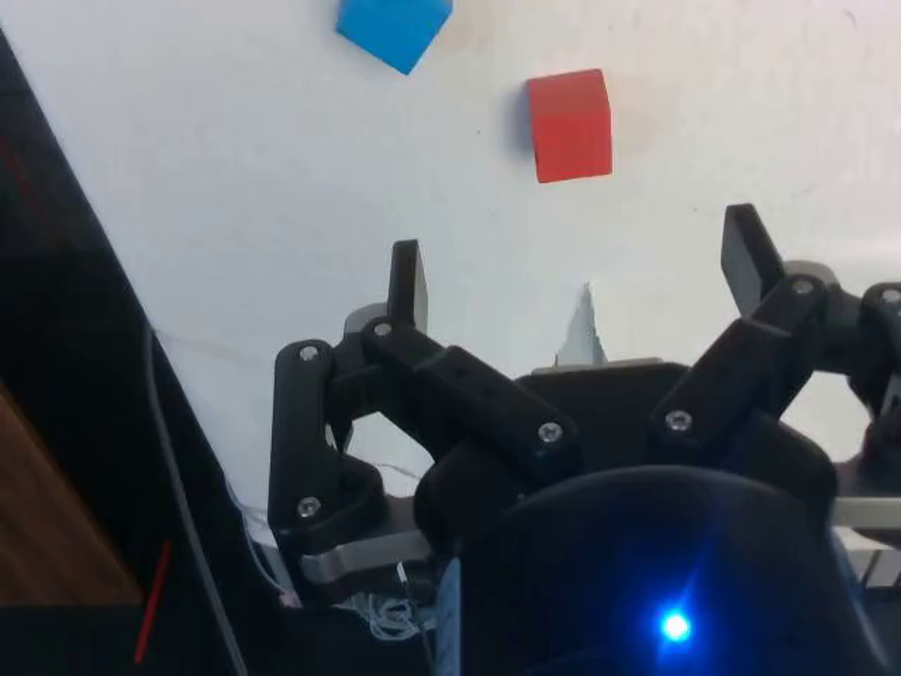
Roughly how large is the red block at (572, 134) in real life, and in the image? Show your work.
True size ~ 6.7 cm
Edges: (565, 73), (577, 176)
Size in pixels = sqrt((577 - 565)**2 + (176 - 73)**2) = 104 px
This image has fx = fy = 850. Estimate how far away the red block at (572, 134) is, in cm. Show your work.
Depth = focal length * true size / size in pixels = 850 * 6.7 / 104 = 54.8 cm
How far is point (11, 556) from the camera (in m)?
1.11
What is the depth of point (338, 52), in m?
0.56
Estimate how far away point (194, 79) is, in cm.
57.1
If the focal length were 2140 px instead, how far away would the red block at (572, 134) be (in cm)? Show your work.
Depth = focal length * true size / size in pixels = 2140 * 6.7 / 104 = 137.9 cm
